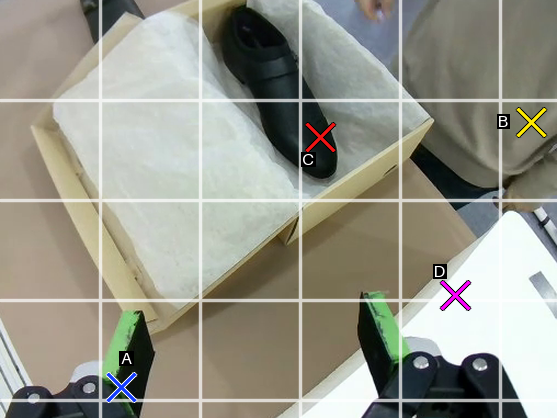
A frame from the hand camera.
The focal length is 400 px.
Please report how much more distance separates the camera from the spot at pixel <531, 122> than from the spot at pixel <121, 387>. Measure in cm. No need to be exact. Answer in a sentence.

The front-to-back separation from the spot at pixel <121, 387> back to the spot at pixel <531, 122> is 40 cm.

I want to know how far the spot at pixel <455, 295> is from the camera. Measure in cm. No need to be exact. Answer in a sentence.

The estimated depth of the spot at pixel <455, 295> from the camera is 34 cm.

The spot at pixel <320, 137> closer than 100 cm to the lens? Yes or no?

yes

